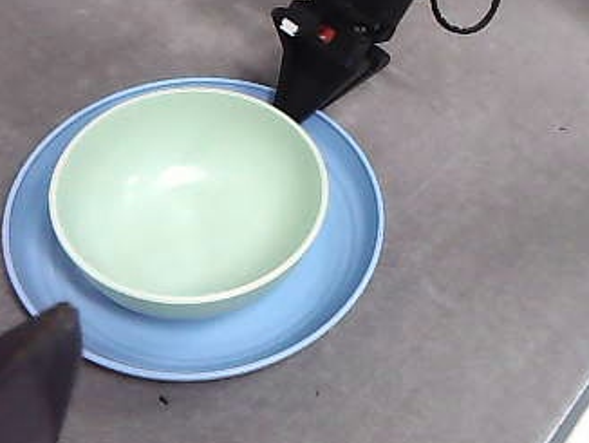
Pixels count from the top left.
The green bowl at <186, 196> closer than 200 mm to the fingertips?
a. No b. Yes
a
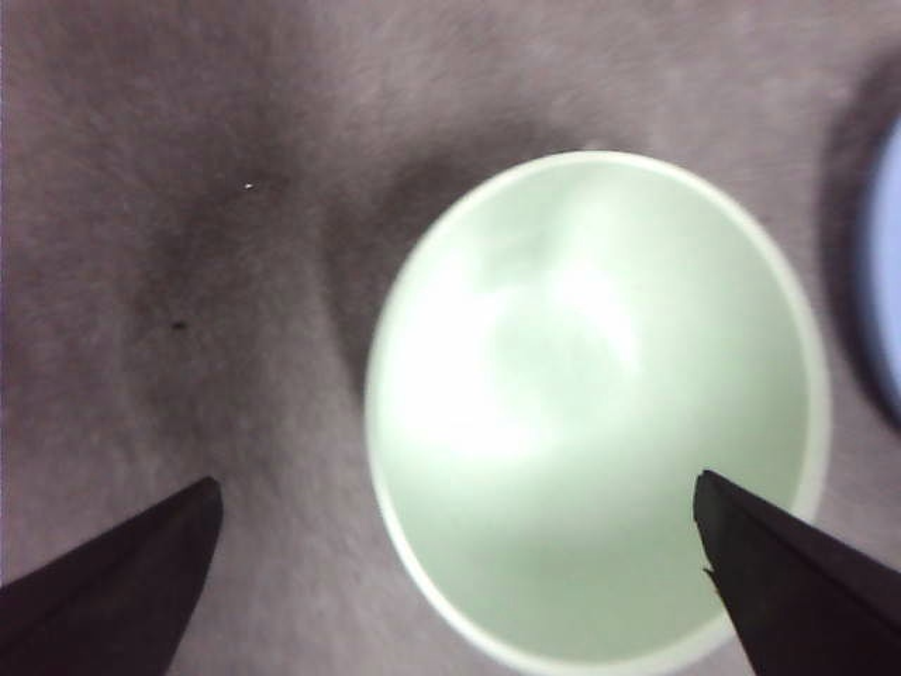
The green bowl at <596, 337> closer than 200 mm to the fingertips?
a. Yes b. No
a
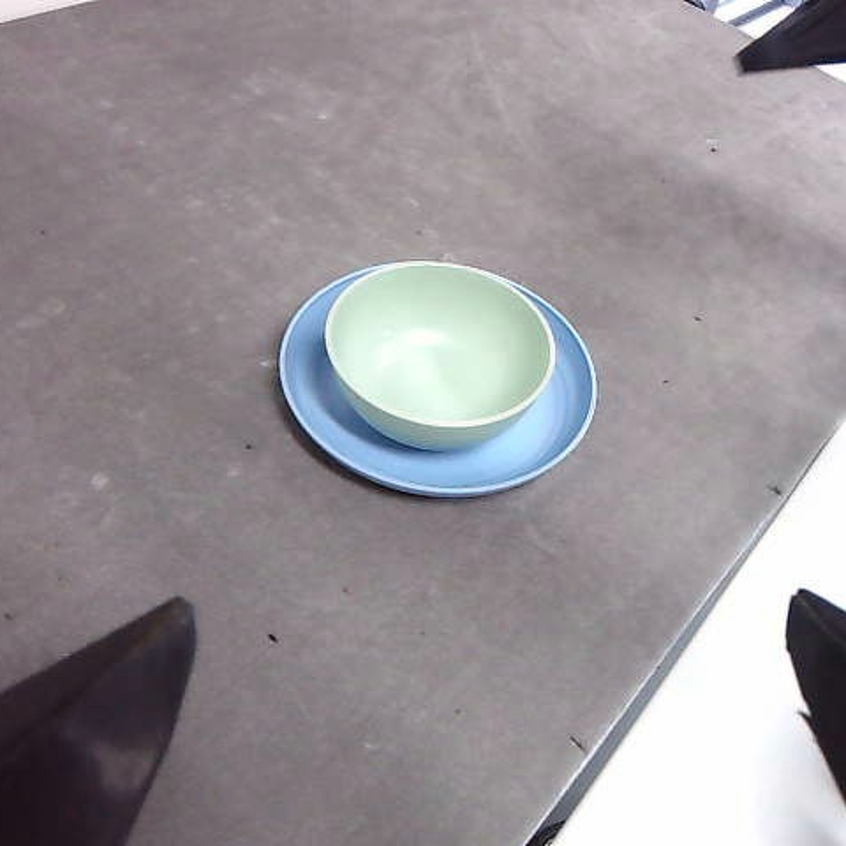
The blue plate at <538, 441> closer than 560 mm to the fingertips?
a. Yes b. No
a
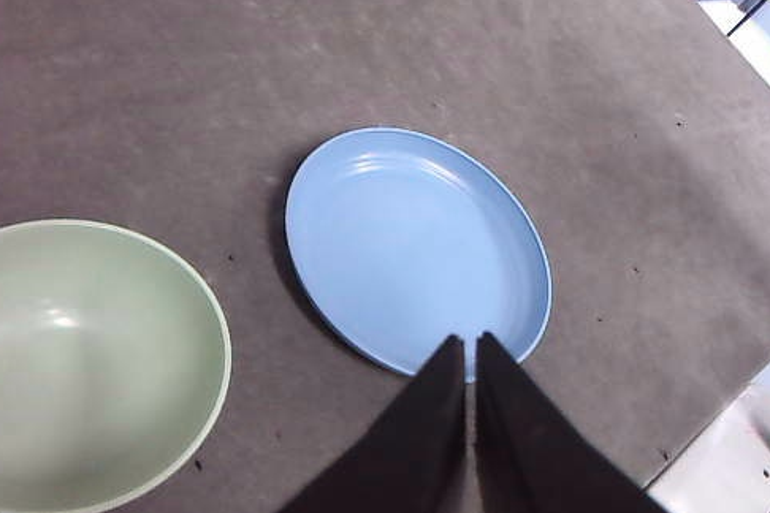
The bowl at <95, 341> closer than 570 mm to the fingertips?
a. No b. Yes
b
